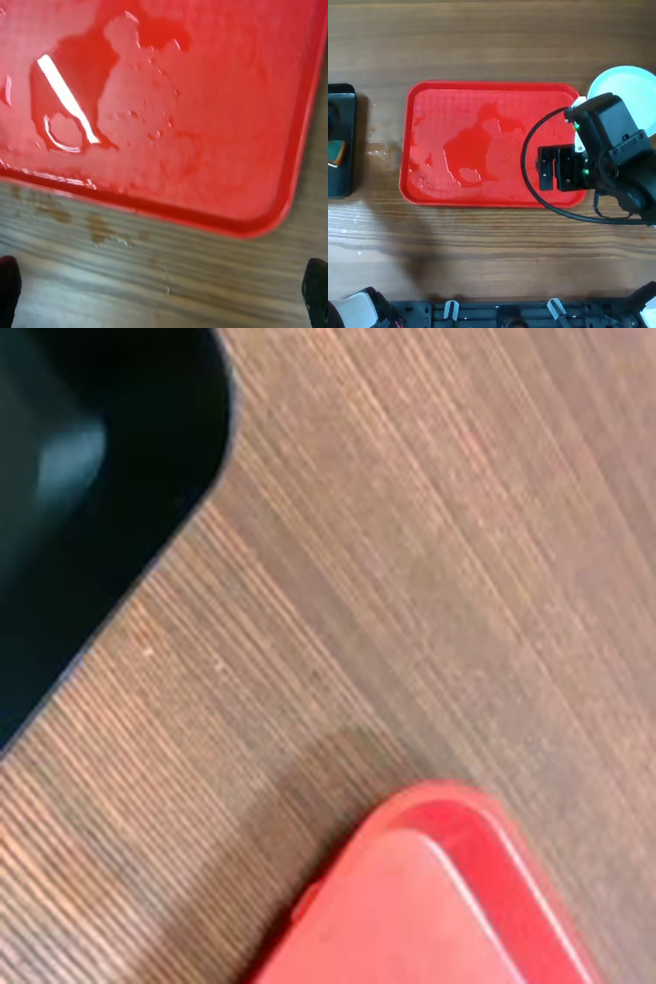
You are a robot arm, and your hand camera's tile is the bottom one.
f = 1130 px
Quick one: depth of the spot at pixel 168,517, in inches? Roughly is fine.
9 in
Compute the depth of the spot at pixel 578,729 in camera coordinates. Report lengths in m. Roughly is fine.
0.41 m
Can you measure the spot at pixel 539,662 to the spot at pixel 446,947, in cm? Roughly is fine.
10 cm
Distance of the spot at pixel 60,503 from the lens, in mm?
242 mm
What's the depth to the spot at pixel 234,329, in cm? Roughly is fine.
29 cm
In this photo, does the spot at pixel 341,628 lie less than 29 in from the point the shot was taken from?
yes
